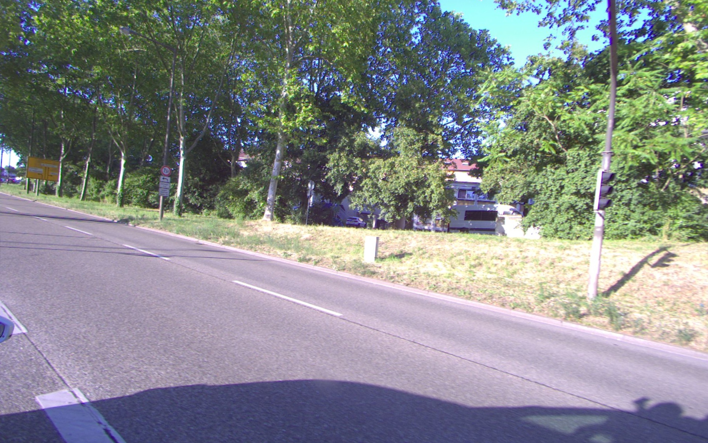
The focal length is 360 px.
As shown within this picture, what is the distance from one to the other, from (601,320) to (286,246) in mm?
10246

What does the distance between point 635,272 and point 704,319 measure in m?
2.75

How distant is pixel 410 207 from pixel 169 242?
1282cm

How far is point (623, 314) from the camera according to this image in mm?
7029

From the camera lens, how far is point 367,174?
21.1 metres

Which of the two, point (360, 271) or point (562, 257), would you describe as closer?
point (360, 271)

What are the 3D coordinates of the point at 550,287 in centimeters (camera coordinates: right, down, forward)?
(461, 128, 860)

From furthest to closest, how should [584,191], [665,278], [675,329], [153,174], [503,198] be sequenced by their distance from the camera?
1. [153,174]
2. [503,198]
3. [584,191]
4. [665,278]
5. [675,329]

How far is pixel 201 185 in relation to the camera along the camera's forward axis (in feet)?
126

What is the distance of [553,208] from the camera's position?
1715cm

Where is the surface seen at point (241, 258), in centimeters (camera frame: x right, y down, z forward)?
(-372, 86, 1186)

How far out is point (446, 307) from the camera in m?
7.93

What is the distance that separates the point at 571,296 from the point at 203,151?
38.0m

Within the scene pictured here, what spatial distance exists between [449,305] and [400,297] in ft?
3.63

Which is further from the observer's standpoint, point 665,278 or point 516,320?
point 665,278

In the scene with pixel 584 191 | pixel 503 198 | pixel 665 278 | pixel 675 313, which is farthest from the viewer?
pixel 503 198

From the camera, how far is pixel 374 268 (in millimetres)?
10779

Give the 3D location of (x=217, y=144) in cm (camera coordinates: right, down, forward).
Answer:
(-1521, -927, 4015)

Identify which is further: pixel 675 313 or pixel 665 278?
pixel 665 278

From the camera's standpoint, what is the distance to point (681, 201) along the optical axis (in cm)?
1433

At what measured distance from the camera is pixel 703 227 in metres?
14.3

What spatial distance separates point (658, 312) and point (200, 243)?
50.4 ft

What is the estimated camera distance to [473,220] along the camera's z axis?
95.0 ft
